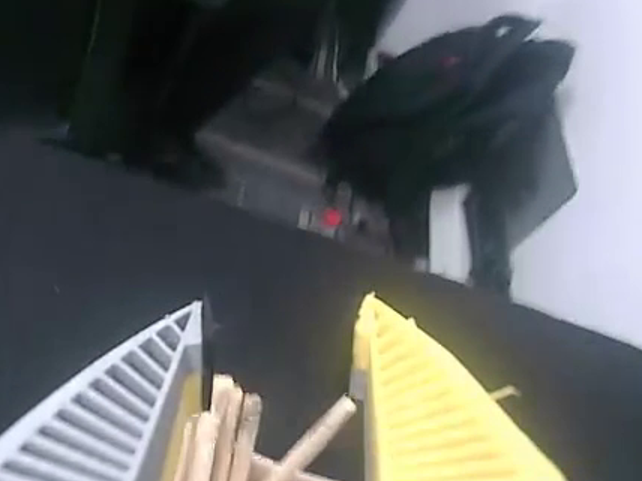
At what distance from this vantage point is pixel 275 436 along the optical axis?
40.5 cm

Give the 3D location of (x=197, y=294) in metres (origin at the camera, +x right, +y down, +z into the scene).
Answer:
(-0.079, 0.034, 0.433)

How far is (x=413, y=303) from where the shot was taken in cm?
49.8

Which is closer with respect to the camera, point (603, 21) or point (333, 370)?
point (333, 370)

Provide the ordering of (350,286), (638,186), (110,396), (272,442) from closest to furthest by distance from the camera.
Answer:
(110,396)
(272,442)
(350,286)
(638,186)

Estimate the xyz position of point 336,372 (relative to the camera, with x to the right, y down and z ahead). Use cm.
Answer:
(1.0, 8.4, 44.3)

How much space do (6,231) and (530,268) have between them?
2.608 feet

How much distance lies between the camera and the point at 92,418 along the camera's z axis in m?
0.091

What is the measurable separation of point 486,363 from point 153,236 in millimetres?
247

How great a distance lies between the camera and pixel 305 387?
0.429 metres

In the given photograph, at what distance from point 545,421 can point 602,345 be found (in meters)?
0.098

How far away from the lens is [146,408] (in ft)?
0.312

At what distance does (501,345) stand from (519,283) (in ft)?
1.828

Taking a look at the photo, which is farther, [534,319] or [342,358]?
[534,319]

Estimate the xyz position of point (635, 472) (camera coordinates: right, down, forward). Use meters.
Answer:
(0.212, 0.157, 0.490)

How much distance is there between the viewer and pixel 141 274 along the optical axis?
1.400ft

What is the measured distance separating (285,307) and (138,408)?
14.18 inches

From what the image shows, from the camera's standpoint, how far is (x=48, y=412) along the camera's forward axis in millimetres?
90

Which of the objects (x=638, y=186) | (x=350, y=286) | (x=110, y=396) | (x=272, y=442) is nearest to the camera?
(x=110, y=396)

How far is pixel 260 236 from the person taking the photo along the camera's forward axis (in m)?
0.478

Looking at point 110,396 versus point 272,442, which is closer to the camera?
point 110,396

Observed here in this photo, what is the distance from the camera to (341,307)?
472mm

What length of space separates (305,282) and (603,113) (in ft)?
2.034
